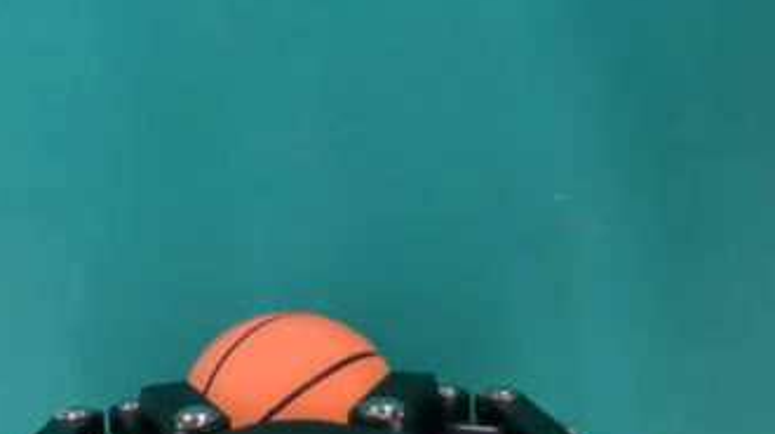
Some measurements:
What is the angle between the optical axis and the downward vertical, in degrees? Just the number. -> 3
